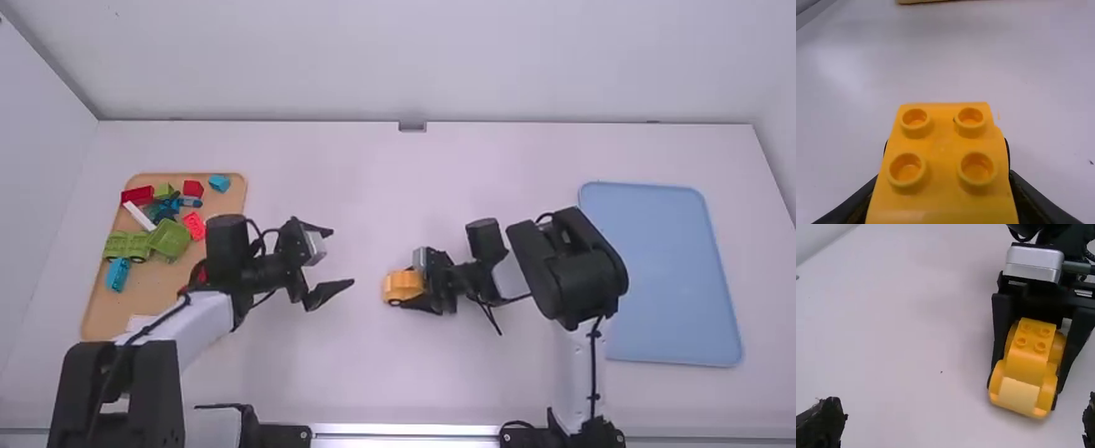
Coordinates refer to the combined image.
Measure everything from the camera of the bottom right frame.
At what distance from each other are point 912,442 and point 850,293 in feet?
0.811

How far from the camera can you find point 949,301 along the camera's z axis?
13.38 inches

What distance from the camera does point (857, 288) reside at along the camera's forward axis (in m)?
0.381

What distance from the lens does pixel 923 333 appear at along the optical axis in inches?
12.10

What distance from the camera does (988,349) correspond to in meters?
0.281

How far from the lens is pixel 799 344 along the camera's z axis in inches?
12.59

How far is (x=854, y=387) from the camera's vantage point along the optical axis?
10.63 inches

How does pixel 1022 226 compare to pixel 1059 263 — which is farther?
pixel 1022 226

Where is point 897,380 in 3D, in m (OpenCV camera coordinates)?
(-0.051, 0.048, 0.269)

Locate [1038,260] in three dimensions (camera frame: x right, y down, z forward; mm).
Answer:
(68, -56, 174)

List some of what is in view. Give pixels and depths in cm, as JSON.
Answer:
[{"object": "taxi", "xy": [1029, 365], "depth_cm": 20.1}]

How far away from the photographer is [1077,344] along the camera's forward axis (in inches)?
8.13

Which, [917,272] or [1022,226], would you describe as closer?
[1022,226]

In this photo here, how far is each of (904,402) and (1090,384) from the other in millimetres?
187

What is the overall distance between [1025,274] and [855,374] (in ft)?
0.684

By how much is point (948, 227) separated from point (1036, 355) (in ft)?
1.218

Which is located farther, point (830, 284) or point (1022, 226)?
point (830, 284)

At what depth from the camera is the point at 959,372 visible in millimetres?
267
